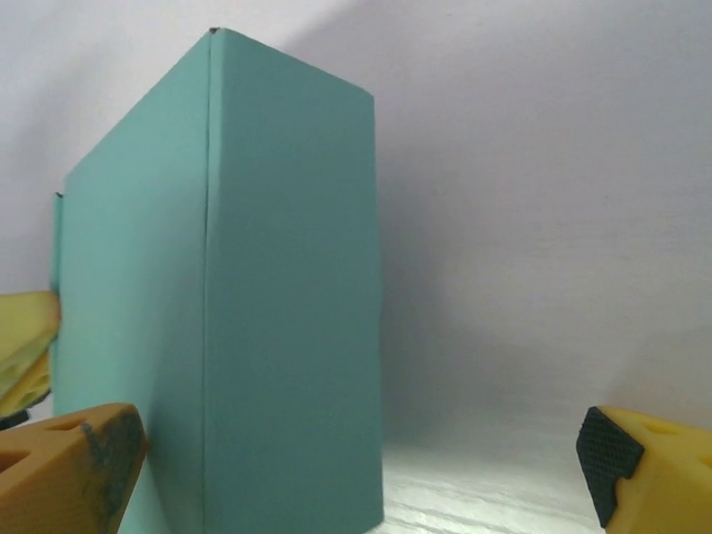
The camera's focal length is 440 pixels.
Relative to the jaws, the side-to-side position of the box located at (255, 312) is 20 mm to the left.
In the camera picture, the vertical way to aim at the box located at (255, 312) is up.
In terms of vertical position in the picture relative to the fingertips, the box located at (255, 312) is further up.
